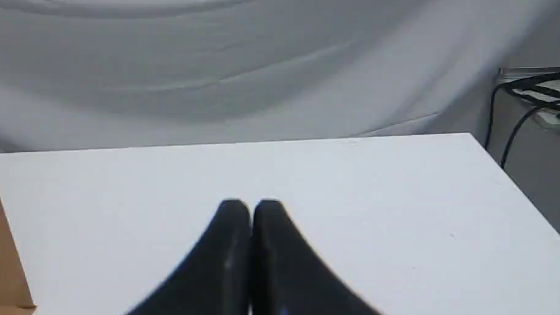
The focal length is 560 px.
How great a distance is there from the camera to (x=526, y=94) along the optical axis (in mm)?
1320

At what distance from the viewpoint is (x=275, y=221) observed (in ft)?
0.346

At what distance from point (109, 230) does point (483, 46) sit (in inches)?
40.65

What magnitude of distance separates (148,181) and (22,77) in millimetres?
678

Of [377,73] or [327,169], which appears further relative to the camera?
[377,73]

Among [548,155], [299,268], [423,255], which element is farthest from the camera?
[548,155]

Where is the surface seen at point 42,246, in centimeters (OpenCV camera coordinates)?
(-22.3, 8.3, 52.3)

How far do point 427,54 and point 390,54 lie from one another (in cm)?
8.5

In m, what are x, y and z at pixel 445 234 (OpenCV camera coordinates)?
(0.152, 0.070, 0.533)

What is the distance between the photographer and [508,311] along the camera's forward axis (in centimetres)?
44.3

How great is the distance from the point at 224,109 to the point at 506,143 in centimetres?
68.9

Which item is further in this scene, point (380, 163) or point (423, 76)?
point (423, 76)

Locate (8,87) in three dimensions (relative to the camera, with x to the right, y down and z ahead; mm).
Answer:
(-578, -149, 1156)

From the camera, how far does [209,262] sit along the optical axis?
0.088 meters

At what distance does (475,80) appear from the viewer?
1317 mm

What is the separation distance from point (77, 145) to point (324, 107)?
0.576m

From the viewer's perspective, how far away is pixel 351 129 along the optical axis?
1.338 meters

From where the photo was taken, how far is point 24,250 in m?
0.520

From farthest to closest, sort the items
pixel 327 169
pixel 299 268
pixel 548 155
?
pixel 548 155 → pixel 327 169 → pixel 299 268

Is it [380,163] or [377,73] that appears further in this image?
[377,73]

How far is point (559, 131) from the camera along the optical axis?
1.200 metres

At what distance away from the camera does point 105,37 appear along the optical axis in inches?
44.09

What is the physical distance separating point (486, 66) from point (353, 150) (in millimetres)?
755
